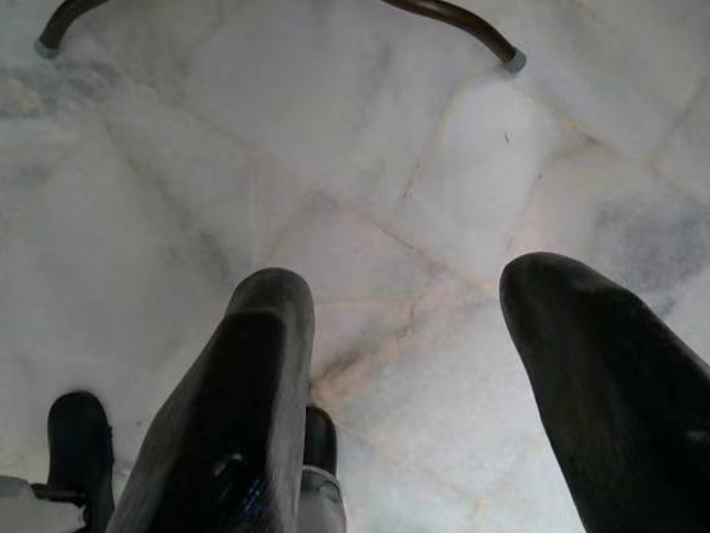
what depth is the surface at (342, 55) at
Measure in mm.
689 millimetres
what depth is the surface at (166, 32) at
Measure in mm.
691 millimetres
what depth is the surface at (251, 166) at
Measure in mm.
667 millimetres
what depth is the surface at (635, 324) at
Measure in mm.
69 millimetres
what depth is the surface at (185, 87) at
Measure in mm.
681 millimetres
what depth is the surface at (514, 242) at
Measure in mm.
660 millimetres
